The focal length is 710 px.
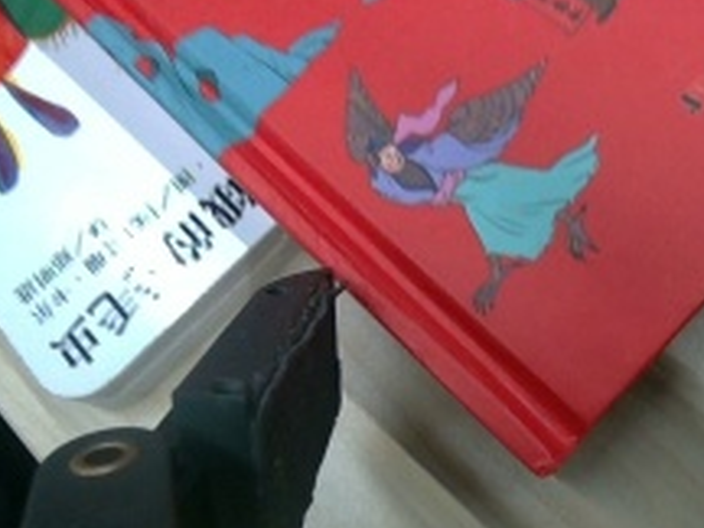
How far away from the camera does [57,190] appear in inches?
5.43

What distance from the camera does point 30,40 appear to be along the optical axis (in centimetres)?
15.3

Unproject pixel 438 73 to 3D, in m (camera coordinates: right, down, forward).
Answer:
(0.012, -0.027, 0.099)

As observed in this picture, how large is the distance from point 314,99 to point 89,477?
6.0 cm

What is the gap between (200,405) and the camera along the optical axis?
66 mm

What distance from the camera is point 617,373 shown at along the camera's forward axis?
0.081 meters

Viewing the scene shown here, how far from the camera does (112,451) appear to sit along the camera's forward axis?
0.064 metres

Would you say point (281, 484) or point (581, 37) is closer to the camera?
point (281, 484)

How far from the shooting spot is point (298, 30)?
0.108 meters

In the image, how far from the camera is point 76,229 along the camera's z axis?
134 mm

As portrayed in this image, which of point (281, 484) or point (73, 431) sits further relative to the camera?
point (73, 431)

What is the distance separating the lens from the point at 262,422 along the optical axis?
0.219 feet

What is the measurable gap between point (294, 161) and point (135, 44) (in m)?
0.039

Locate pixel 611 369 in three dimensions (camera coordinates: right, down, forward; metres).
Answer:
(0.031, 0.013, 0.081)

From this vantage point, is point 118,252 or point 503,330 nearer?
point 503,330

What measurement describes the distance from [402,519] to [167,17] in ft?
0.287
